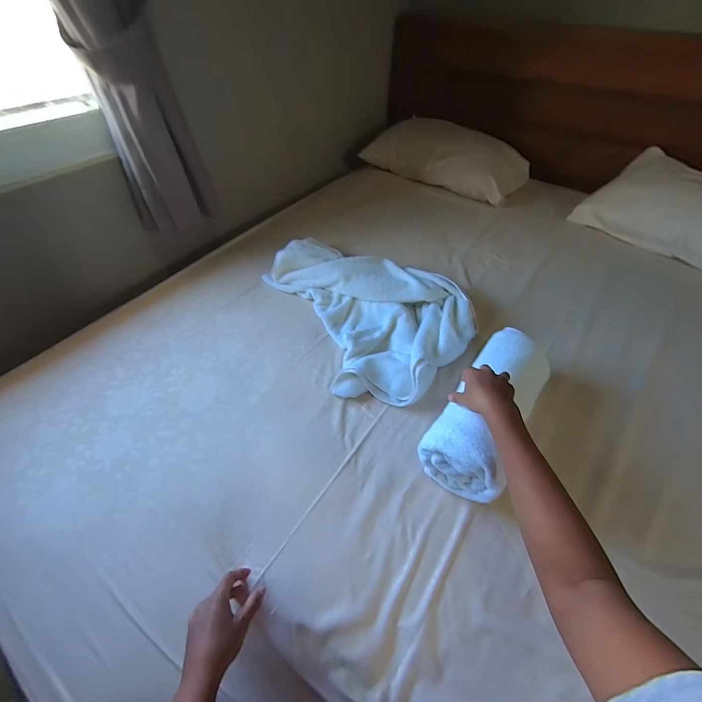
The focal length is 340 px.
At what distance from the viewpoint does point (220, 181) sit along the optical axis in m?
1.10

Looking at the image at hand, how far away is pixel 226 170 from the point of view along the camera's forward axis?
110.7cm

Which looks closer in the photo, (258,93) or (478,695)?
(478,695)

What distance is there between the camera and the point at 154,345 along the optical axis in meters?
0.77

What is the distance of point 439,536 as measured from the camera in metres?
0.53

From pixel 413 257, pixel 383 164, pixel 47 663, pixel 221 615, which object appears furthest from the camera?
pixel 383 164

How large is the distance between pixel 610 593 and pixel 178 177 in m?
1.11

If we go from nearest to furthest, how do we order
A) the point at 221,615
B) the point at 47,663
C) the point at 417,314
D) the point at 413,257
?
the point at 221,615 < the point at 47,663 < the point at 417,314 < the point at 413,257

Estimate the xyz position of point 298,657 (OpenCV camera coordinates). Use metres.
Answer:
(-0.071, 0.410, 0.451)

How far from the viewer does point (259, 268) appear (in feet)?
3.14

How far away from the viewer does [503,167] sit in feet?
4.15

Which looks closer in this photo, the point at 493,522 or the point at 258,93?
the point at 493,522

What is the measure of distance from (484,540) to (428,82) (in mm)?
2084

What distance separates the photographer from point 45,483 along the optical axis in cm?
57.5

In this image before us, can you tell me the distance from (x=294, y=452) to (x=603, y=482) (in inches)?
21.56

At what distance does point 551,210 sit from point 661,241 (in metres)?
0.37

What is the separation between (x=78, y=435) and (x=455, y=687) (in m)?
0.72

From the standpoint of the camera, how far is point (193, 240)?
101.6 cm

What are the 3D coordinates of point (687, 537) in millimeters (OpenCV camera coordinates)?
(517, 287, 518)

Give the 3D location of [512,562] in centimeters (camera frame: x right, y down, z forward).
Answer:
(24.1, 31.6, 50.4)

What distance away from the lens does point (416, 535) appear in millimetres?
533

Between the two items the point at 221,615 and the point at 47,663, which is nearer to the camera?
the point at 221,615

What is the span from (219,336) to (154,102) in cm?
54.9
